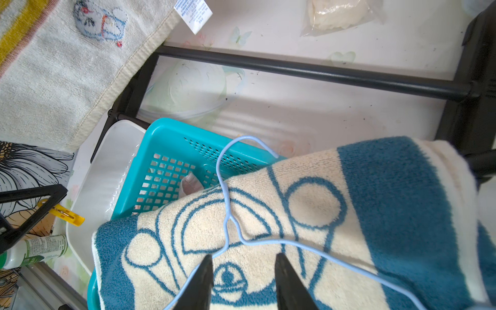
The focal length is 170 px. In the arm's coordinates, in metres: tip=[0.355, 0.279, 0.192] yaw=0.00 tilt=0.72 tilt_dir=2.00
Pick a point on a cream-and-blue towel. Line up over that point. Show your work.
Cream-and-blue towel: pixel (378, 200)
Where the gripper would land: (271, 234)
Offset right in the picture ≈ 0.078 m
Offset up in the picture ≈ 0.030 m
Picture right, in the arm's axes = (cos(yaw), sin(yaw)) = (cos(0.00), sin(0.00)) = (1.000, 0.000)
Picture up, in the arm's axes = (-sin(yaw), cos(yaw)) = (0.000, 1.000)
Move = offset right × picture right + offset up × picture up = 0.078 × (1.000, 0.000) + 0.030 × (0.000, 1.000) = (0.078, 0.030) m
Goal = tip + move = (0.355, 0.279) + (0.078, 0.030) = (0.433, 0.309) m
Length of the move = √(0.078² + 0.030²) = 0.084 m
Lined up before moving (within 0.02 m)? 0.084 ≥ 0.02, so no
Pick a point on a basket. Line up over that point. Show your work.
Basket: pixel (179, 149)
Where the gripper would land: (271, 234)
Offset right in the picture ≈ -0.151 m
Offset up in the picture ≈ 0.099 m
Picture right, in the arm's axes = (cos(yaw), sin(yaw)) = (cos(0.00), sin(0.00)) = (1.000, 0.000)
Picture up, in the arm's axes = (-sin(yaw), cos(yaw)) = (0.000, 1.000)
Move = offset right × picture right + offset up × picture up = -0.151 × (1.000, 0.000) + 0.099 × (0.000, 1.000) = (-0.151, 0.099) m
Goal = tip + move = (0.355, 0.279) + (-0.151, 0.099) = (0.204, 0.378) m
Length of the move = √((-0.151)² + 0.099²) = 0.181 m
Lined up before moving (within 0.02 m)? 0.181 ≥ 0.02, so no
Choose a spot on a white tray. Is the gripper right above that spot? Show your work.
White tray: pixel (93, 206)
Where the gripper would land: (271, 234)
Offset right in the picture ≈ -0.381 m
Offset up in the picture ≈ 0.013 m
Picture right, in the arm's axes = (cos(yaw), sin(yaw)) = (cos(0.00), sin(0.00)) = (1.000, 0.000)
Picture up, in the arm's axes = (-sin(yaw), cos(yaw)) = (0.000, 1.000)
Move = offset right × picture right + offset up × picture up = -0.381 × (1.000, 0.000) + 0.013 × (0.000, 1.000) = (-0.381, 0.013) m
Goal = tip + move = (0.355, 0.279) + (-0.381, 0.013) = (-0.026, 0.292) m
Length of the move = √((-0.381)² + 0.013²) = 0.381 m
Lined up (within 0.02 m)? 0.381 ≥ 0.02, so no
